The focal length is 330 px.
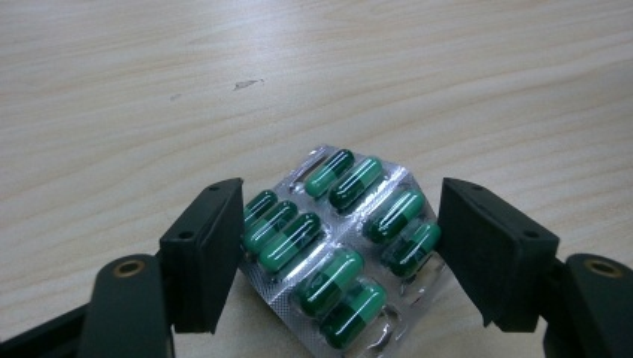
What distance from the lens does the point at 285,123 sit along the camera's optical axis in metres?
0.14

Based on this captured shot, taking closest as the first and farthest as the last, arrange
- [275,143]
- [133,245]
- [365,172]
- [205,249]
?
[205,249] < [365,172] < [133,245] < [275,143]

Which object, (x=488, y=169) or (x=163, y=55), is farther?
(x=163, y=55)

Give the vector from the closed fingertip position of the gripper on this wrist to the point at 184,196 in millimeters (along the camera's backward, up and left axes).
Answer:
(-14, 1, 62)

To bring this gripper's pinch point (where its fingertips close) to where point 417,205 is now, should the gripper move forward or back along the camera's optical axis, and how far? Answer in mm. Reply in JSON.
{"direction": "back", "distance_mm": 25}

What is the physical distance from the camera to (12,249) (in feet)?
0.38

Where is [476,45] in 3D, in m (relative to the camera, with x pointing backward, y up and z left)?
(-0.167, 0.069, -0.083)

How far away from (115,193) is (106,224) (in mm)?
13

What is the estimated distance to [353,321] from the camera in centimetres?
7.8

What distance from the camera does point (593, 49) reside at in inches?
6.48

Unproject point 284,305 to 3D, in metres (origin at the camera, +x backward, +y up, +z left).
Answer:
(-0.081, -0.032, 0.008)

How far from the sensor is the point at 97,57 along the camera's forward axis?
0.16 meters

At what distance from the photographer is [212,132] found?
14.1 cm

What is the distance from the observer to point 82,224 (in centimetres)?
12.2

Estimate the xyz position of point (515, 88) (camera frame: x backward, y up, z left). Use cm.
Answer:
(-15.3, 4.3, -9.4)

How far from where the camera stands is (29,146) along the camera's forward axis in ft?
0.45

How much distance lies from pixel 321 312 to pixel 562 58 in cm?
17.5

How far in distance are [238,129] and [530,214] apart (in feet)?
0.40

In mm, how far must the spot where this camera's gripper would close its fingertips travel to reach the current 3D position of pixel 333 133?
39

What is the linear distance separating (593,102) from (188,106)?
18.7cm

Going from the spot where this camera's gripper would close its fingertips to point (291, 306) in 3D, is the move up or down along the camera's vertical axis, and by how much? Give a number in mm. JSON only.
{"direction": "down", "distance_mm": 24}

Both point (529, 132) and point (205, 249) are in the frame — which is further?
point (529, 132)

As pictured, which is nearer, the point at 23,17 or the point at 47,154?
the point at 47,154

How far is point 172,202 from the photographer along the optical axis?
12.6 centimetres

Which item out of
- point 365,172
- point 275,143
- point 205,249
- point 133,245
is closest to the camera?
point 205,249

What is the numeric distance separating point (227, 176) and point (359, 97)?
0.07m

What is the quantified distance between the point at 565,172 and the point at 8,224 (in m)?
0.22
